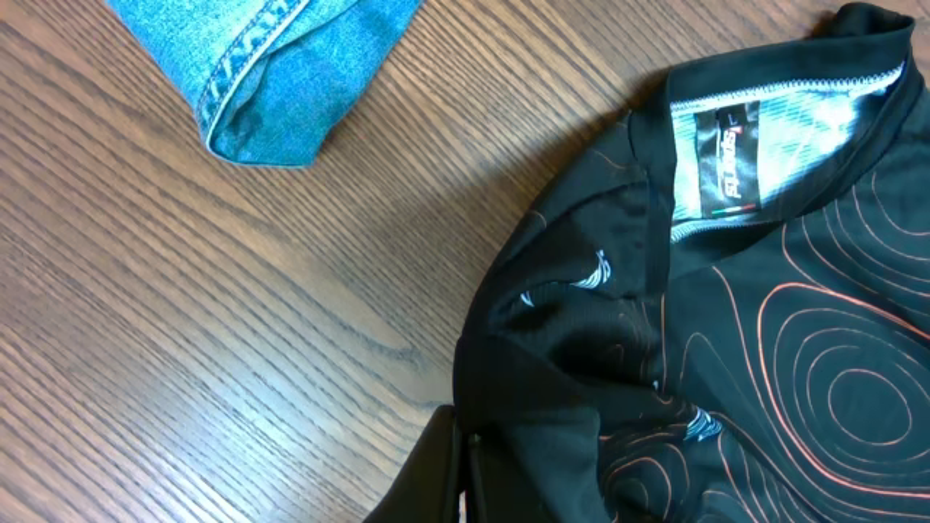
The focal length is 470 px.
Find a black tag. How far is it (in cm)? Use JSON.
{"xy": [728, 125], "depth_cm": 20.8}
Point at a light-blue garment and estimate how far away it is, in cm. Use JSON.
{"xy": [269, 63], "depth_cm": 19.6}
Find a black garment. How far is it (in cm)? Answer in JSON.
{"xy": [692, 371], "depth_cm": 22.5}
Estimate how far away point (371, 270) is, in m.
0.225
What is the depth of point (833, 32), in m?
0.222
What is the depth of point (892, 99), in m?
0.207
